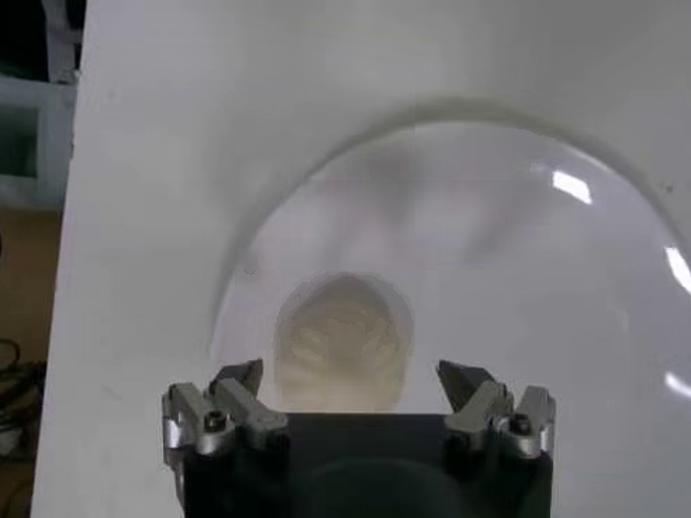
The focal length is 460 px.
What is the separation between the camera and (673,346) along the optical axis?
308 millimetres

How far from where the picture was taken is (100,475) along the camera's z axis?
300 mm

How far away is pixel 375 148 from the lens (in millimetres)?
284

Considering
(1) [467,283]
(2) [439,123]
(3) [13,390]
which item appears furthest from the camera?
(3) [13,390]

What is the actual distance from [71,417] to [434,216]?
275mm

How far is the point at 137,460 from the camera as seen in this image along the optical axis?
11.85 inches

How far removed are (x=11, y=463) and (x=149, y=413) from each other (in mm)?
967

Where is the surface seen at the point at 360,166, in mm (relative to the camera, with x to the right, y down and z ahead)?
(9, -57, 286)

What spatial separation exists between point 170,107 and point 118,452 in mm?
232

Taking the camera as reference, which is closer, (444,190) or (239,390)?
(239,390)

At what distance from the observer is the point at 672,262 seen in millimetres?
298

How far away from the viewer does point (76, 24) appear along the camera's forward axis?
768mm

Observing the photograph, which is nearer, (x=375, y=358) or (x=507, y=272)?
(x=375, y=358)

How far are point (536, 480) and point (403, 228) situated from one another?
192 millimetres

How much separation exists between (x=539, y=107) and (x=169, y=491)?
0.360m

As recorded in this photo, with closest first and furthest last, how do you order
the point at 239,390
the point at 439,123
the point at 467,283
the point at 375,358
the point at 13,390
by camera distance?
the point at 239,390 → the point at 375,358 → the point at 439,123 → the point at 467,283 → the point at 13,390

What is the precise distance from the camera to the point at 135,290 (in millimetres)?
301

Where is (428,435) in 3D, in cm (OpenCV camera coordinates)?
(2.7, 5.7, 14.9)

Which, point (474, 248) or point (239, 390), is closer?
point (239, 390)

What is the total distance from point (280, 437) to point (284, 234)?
0.159m

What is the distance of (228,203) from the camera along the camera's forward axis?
1.000ft

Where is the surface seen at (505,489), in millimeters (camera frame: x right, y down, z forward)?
(43, 62, 125)

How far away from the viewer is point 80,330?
299 millimetres
